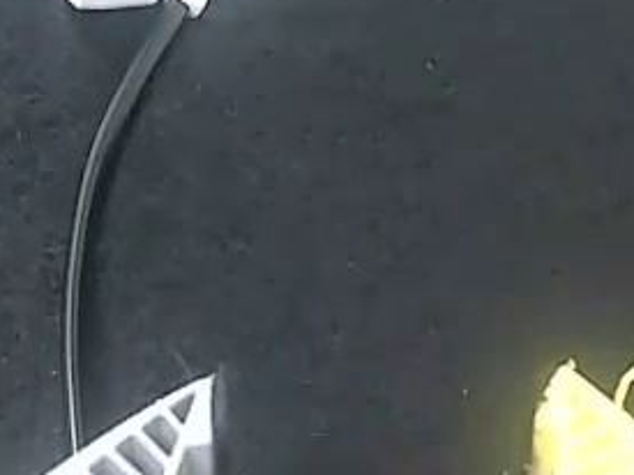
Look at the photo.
### Camera distance of pixel (111, 317)? Tell me briefly.
It's about 0.196 m away.

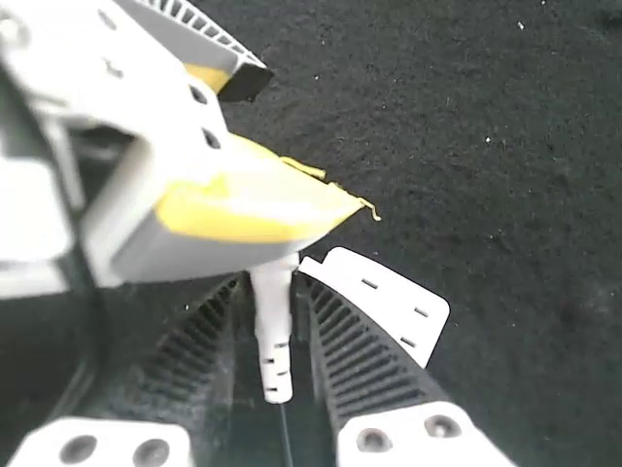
### Camera distance of pixel (358, 117)? Tell me briefly.
It's about 0.193 m away.

